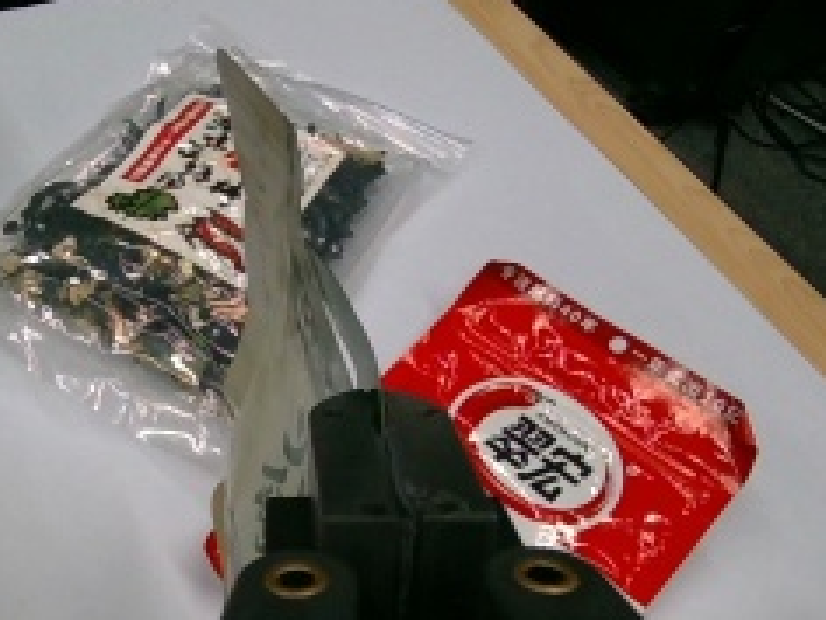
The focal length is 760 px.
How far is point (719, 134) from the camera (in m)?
1.636
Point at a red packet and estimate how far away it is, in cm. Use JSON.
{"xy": [610, 443], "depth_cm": 35.0}
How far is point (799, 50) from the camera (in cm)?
163.9
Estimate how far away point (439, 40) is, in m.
0.535
